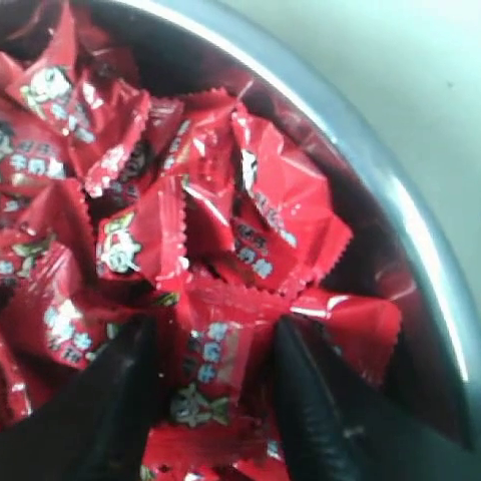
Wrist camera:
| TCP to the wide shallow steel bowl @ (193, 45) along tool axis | 1.8 centimetres. |
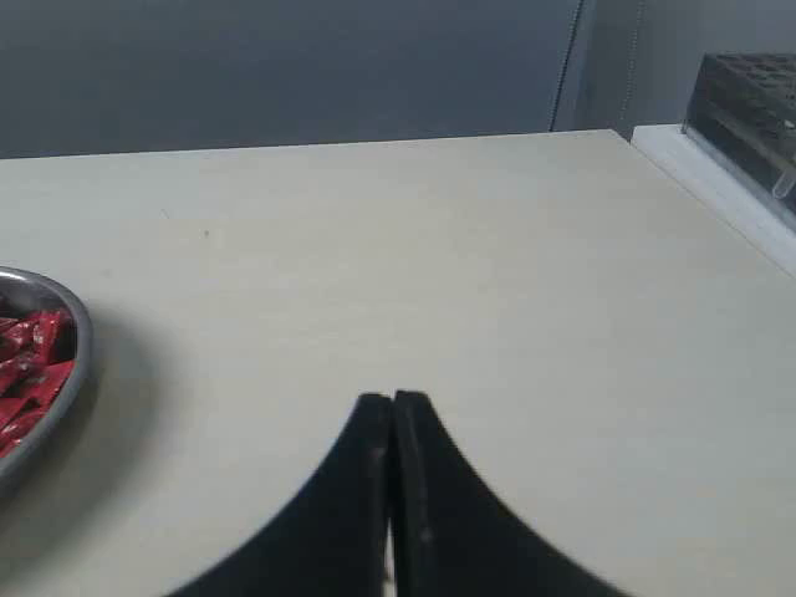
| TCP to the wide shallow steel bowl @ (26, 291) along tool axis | 27.1 centimetres. |
